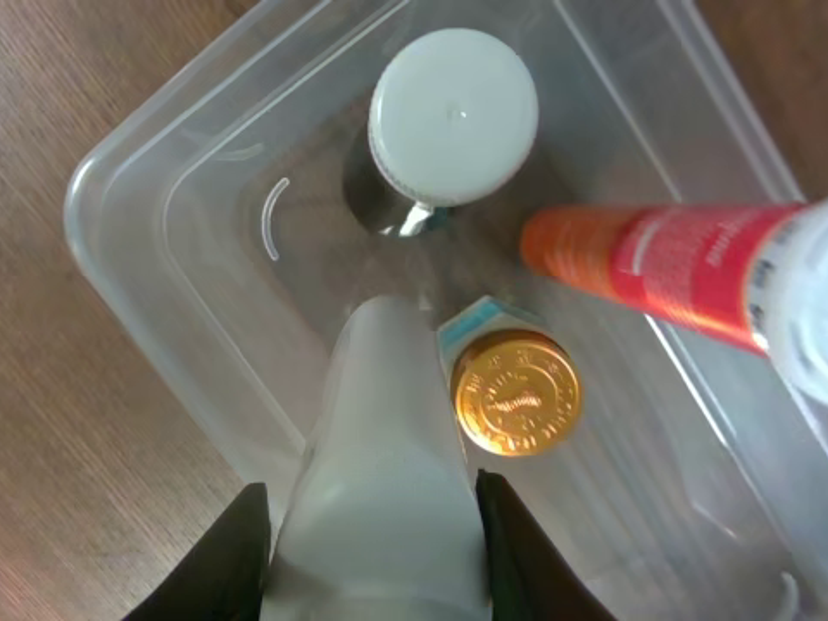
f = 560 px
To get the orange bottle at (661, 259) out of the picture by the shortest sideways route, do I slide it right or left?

Right.

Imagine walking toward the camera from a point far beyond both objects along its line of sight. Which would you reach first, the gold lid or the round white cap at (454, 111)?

The gold lid.

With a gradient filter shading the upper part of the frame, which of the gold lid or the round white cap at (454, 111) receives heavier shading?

The round white cap.

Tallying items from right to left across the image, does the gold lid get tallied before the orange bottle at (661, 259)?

No.

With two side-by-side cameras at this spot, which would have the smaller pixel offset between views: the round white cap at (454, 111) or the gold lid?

The gold lid.

